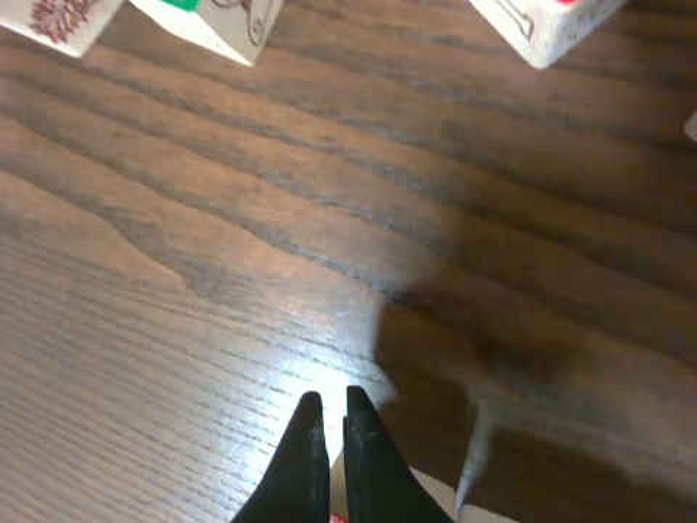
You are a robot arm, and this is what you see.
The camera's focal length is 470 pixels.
Q1. I'm wondering how far point x=537, y=331 is from point x=405, y=394.
Options: 3.5 cm | 1.8 cm | 6.5 cm
A1. 3.5 cm

Q2. Estimate depth: point x=414, y=394.
Options: 11.8 cm | 6.9 cm
A2. 11.8 cm

Q3. the depth at point x=604, y=381?
Options: 4.9 cm | 7.3 cm | 10.7 cm
A3. 10.7 cm

Q4. Using depth, how far is point x=193, y=483 from point x=485, y=128?
Options: 6.7 cm | 12.5 cm
A4. 12.5 cm

Q5. Is point x=116, y=147 farther from the camera than point x=537, y=331, or is it the other way around?
Options: point x=537, y=331 | point x=116, y=147
A5. point x=116, y=147

Q6. From the camera, how far is point x=485, y=128?
Options: 47.7 cm | 5.3 cm | 11.0 cm | 22.9 cm
A6. 11.0 cm

Q7. How far into the scene is point x=405, y=394, counting from the camera?
Options: 11.8 cm | 5.8 cm
A7. 11.8 cm

